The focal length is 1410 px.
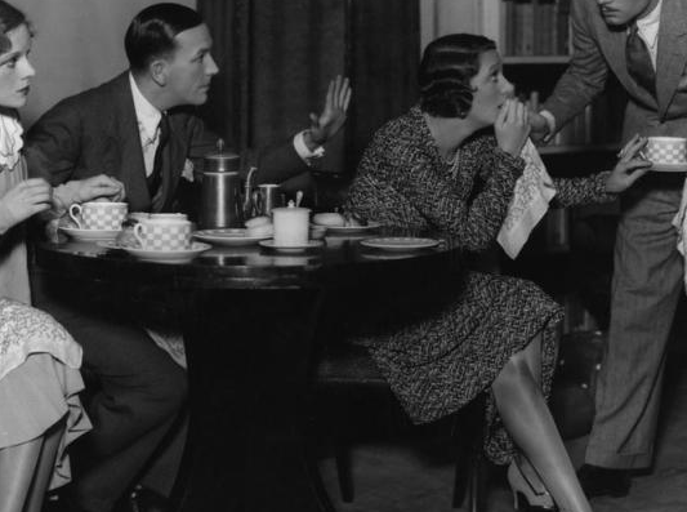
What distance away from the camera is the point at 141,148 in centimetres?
342

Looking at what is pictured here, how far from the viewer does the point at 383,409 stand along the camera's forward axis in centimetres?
451

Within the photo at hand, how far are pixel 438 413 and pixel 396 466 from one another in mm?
928

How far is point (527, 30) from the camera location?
5.57 m

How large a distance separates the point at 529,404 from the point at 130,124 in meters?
1.17

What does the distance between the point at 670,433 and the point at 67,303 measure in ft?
6.74

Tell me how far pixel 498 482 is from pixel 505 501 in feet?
0.68

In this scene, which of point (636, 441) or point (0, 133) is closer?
point (0, 133)

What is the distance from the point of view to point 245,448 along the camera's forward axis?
279 cm

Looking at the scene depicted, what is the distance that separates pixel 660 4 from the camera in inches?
138

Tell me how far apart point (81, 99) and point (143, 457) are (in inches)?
34.7

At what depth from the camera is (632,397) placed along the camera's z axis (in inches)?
148

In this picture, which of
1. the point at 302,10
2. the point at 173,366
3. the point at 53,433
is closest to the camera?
the point at 53,433

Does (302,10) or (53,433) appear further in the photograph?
(302,10)

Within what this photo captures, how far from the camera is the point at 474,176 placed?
338cm

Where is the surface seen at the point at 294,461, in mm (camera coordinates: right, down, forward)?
(-97, 405, 2800)

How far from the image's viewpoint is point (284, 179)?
3.66 meters

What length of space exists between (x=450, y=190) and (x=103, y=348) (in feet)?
2.86

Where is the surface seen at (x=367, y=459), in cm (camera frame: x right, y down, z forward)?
(7, 58, 408)

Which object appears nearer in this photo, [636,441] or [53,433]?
[53,433]

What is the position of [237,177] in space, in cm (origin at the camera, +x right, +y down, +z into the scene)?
(-24, -17, 312)

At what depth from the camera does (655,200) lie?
3.61m

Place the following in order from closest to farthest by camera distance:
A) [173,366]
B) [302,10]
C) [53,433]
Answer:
[53,433], [173,366], [302,10]
